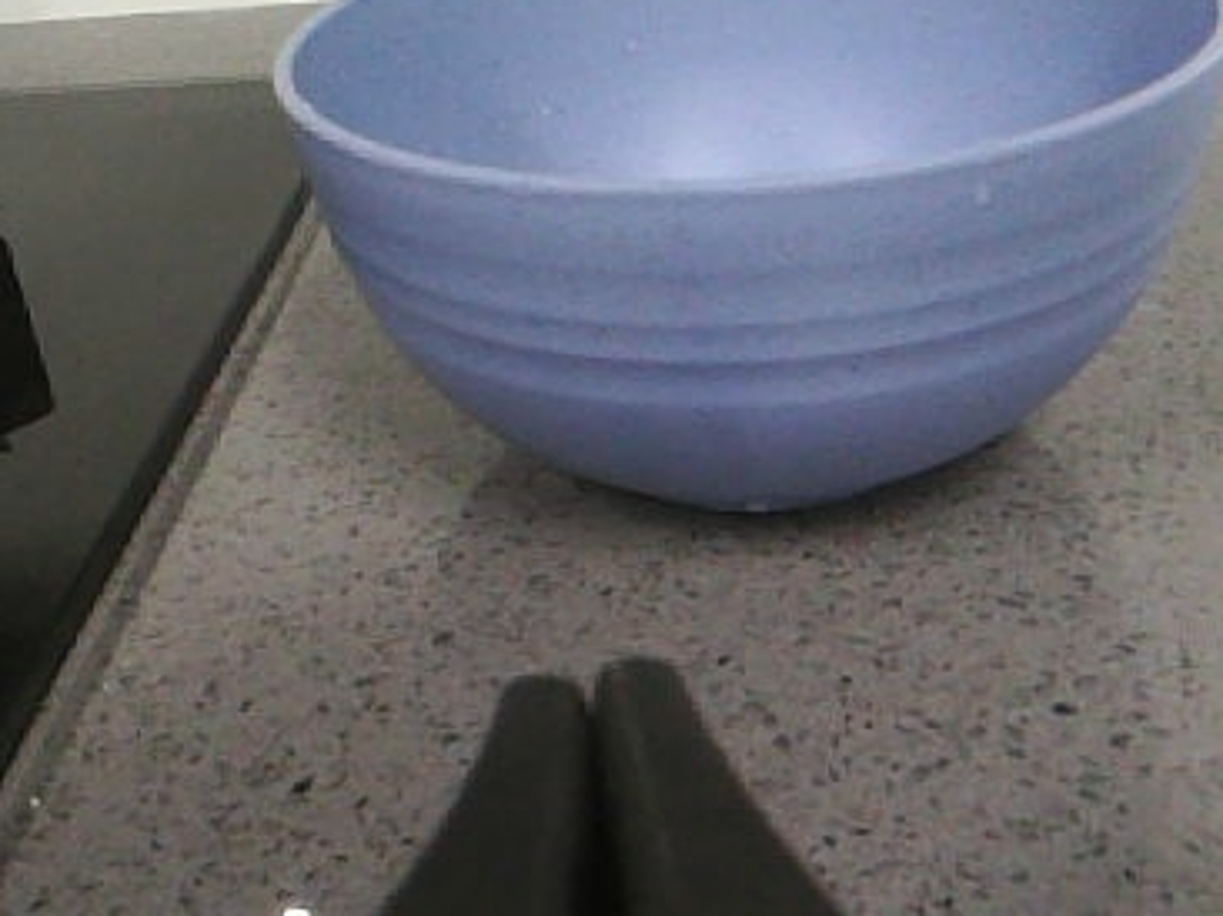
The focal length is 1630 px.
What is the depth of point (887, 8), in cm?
32.5
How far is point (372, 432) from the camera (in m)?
0.302
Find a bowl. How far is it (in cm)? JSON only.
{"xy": [743, 205], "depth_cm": 19.7}
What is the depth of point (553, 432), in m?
0.237
